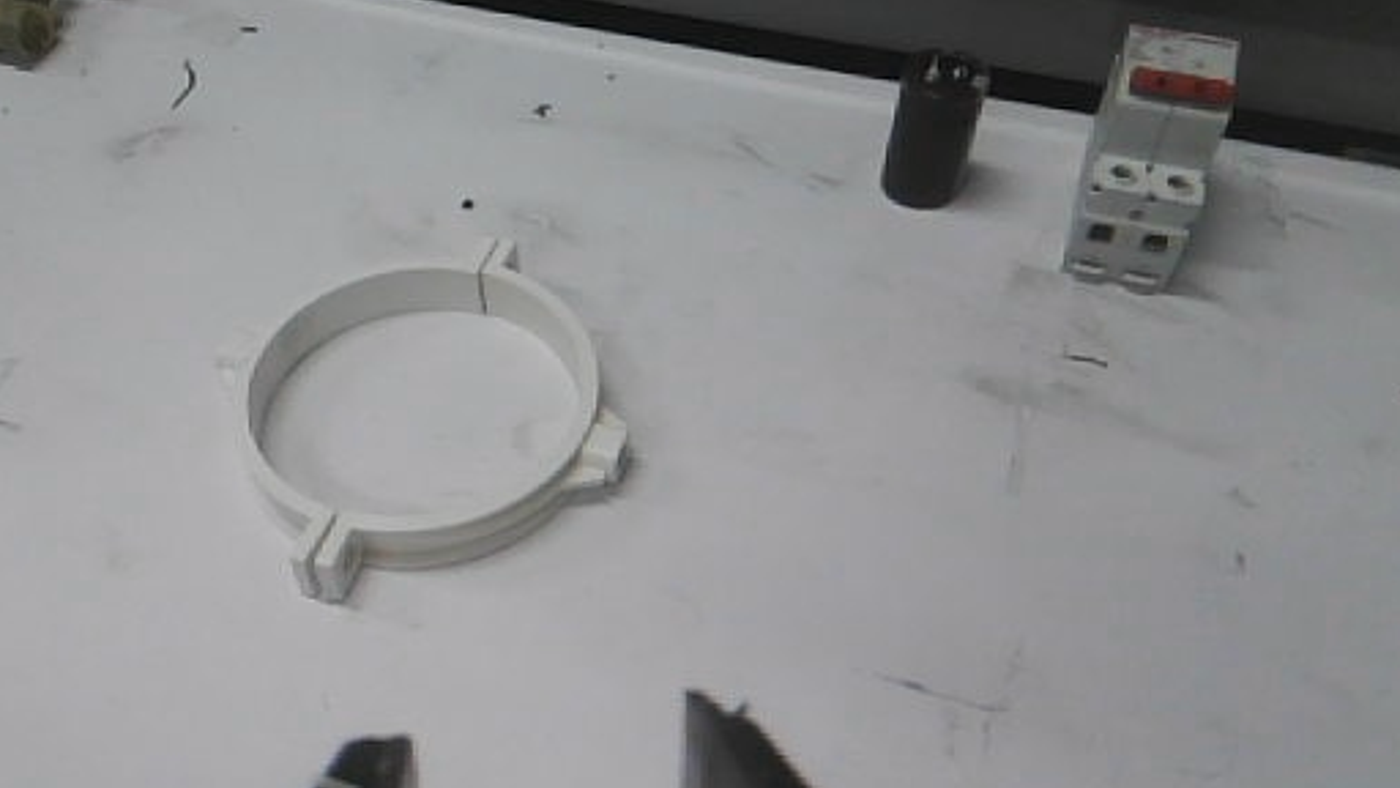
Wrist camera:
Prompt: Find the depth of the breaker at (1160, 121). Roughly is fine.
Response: Somewhere near 0.44 meters.

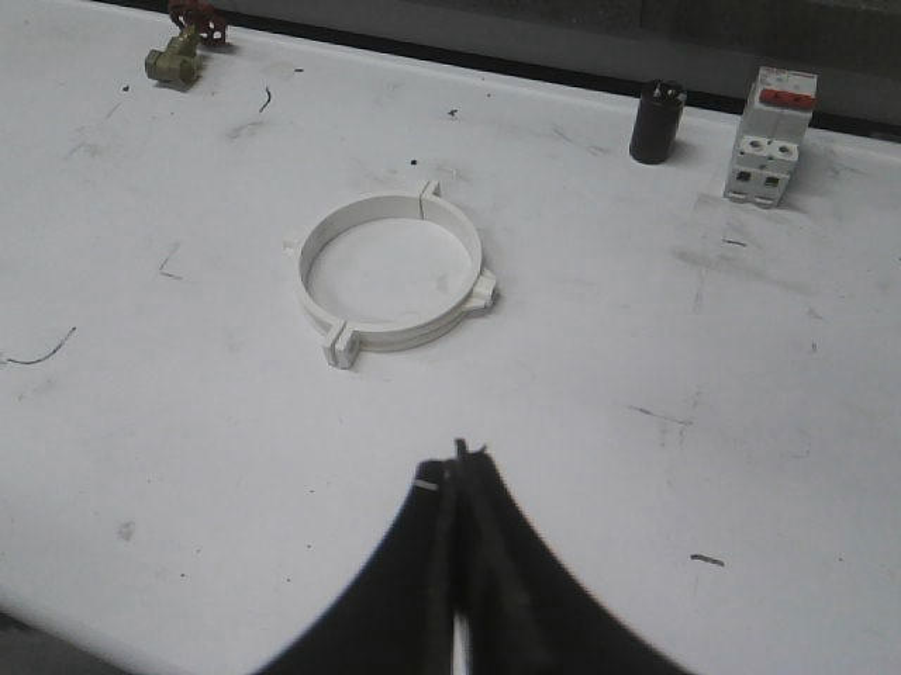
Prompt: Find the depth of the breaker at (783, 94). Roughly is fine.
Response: Somewhere near 0.43 meters.

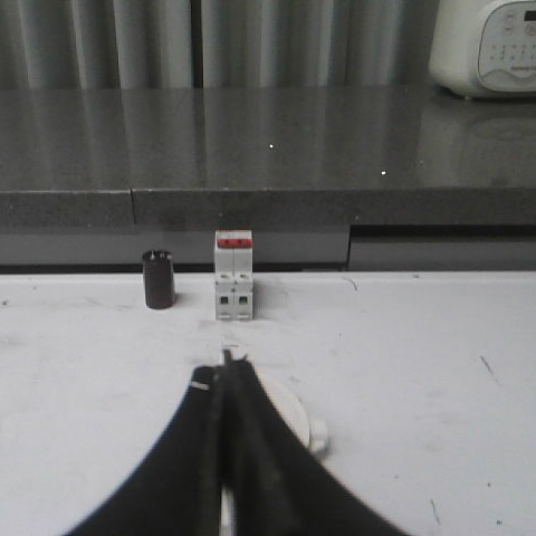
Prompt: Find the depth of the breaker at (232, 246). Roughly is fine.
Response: Somewhere near 0.50 meters.

